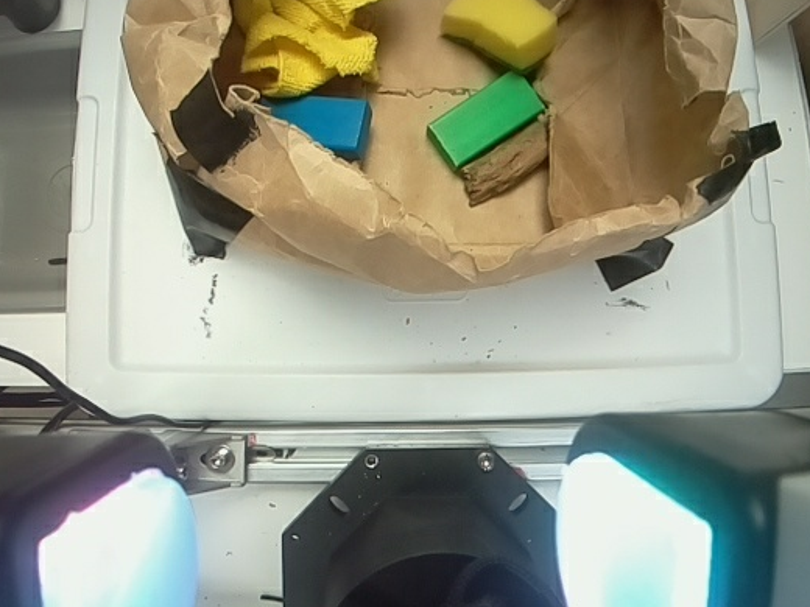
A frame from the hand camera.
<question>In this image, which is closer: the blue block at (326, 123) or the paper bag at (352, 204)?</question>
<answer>paper bag</answer>
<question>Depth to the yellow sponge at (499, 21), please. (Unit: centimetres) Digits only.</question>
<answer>26.8</answer>
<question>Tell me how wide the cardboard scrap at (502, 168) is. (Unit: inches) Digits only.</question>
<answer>1.0</answer>
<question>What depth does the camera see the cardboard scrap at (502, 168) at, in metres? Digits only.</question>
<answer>0.284</answer>
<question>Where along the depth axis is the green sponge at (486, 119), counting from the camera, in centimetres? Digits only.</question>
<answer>28.7</answer>
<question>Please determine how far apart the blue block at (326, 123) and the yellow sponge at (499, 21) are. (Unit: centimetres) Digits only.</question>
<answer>10.7</answer>
